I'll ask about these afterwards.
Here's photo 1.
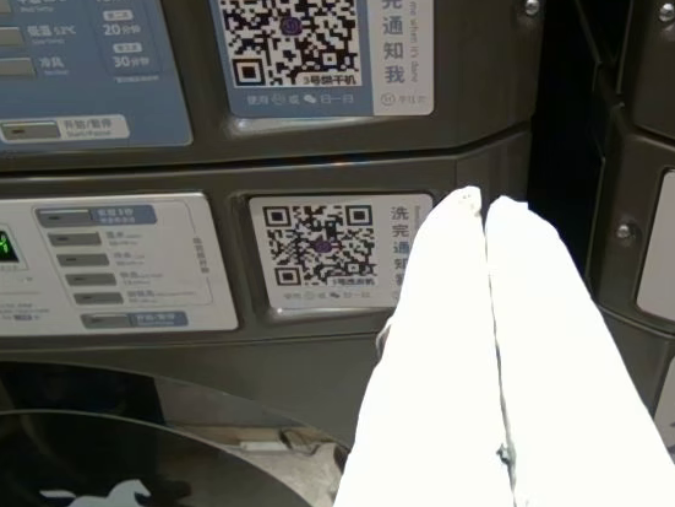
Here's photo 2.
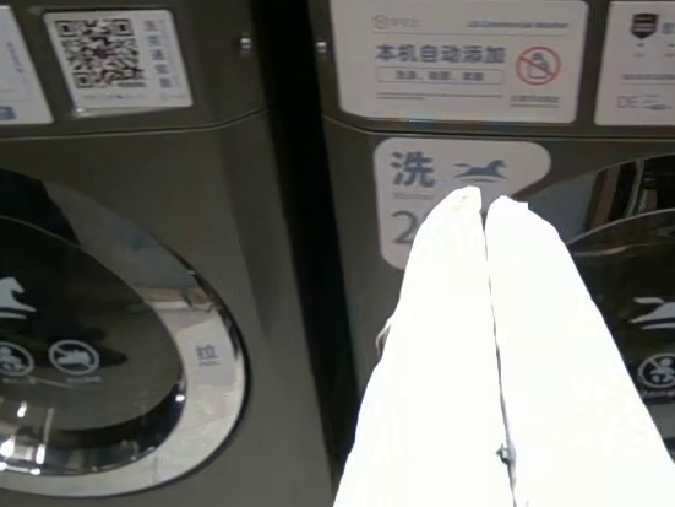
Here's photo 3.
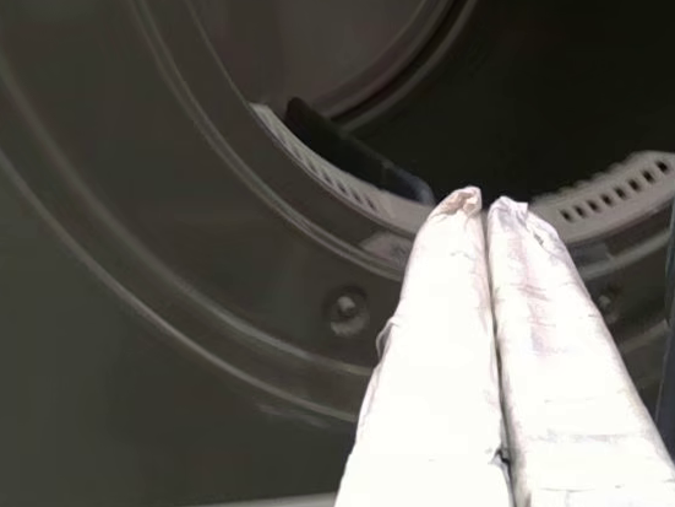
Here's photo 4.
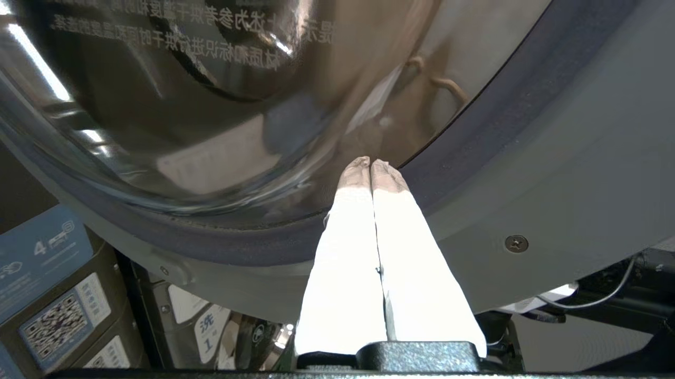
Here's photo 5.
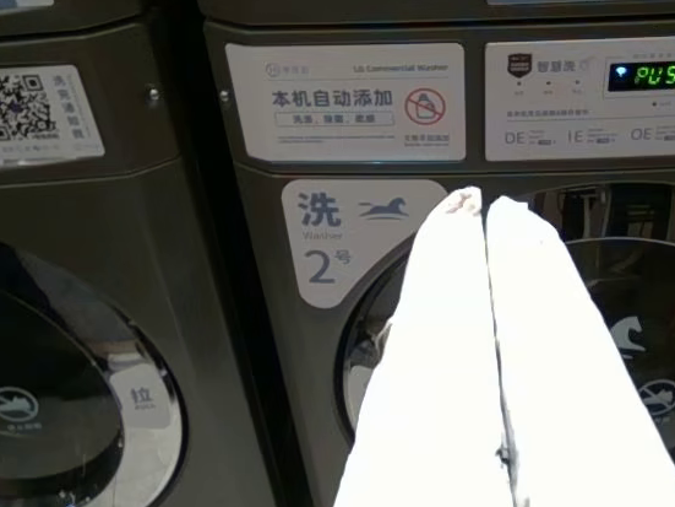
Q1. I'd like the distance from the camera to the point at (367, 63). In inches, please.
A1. The depth of the point at (367, 63) is 25.9 inches.

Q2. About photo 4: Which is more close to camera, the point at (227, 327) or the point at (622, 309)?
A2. Between the point at (622, 309) and the point at (227, 327), the nearer to the camera turns out to be the point at (622, 309).

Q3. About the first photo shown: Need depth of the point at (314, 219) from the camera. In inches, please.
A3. From where the picture was taken, the point at (314, 219) is about 18.1 inches away.

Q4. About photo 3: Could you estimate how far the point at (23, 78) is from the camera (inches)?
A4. In camera coordinates, the point at (23, 78) has a depth of 11.7 inches.

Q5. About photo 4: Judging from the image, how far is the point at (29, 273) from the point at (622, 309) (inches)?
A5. In the real scene, the point at (29, 273) and the point at (622, 309) are separated by 28.8 inches, point to point.

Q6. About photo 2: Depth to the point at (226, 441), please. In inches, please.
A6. The estimated depth of the point at (226, 441) from the camera is 41.5 inches.

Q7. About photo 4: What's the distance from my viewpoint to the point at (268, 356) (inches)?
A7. Looking through the camera, the point at (268, 356) is about 46.5 inches away.

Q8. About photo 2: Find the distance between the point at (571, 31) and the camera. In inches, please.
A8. The distance between the lens and the point at (571, 31) is 24.0 inches.

